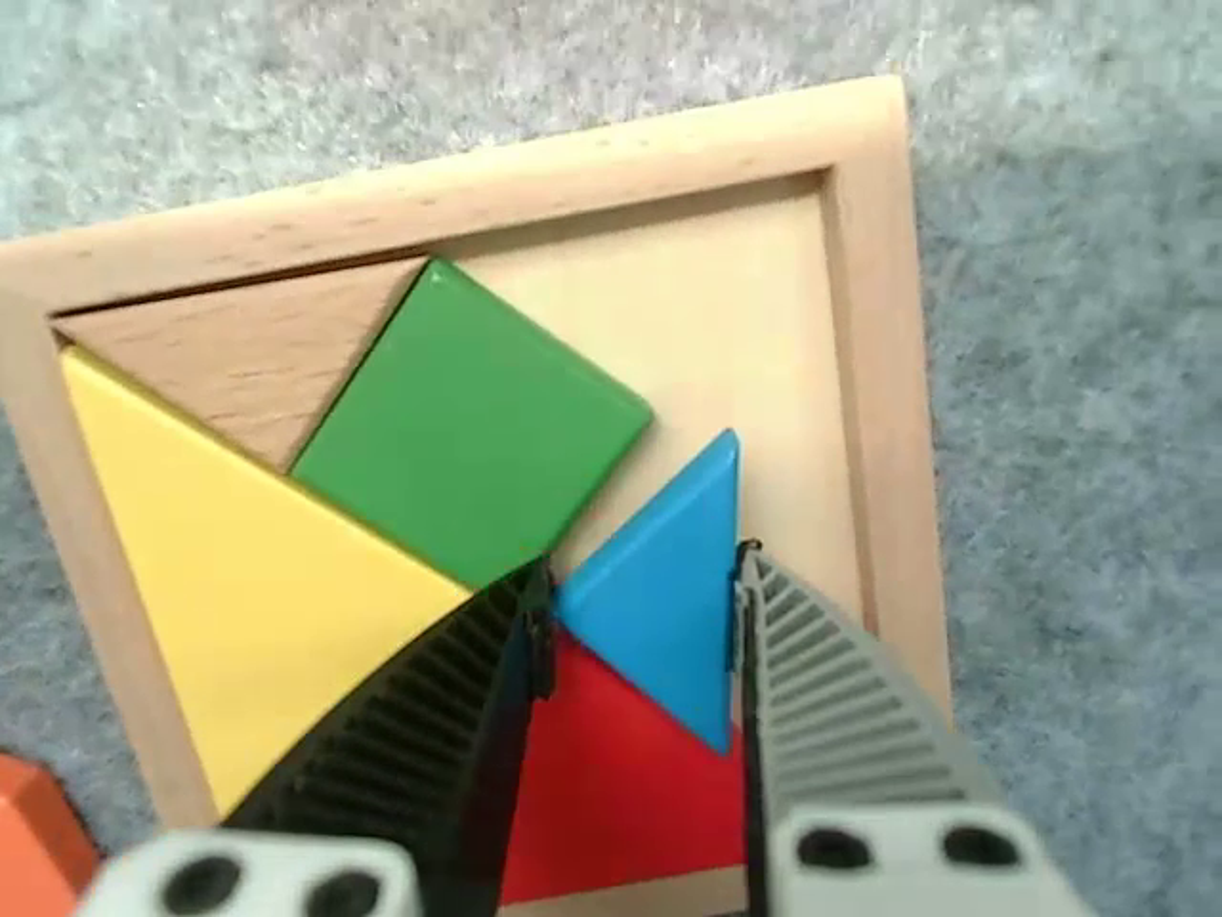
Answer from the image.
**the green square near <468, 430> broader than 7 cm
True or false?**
False.

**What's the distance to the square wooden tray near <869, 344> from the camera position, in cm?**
11.5 cm, roughly.

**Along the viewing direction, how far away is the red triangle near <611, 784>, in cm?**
Roughly 13.1 cm from the viewpoint.

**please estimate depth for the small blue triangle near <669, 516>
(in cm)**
Depth: 11.3 cm.

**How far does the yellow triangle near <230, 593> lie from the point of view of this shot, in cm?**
Close to 12.0 cm.

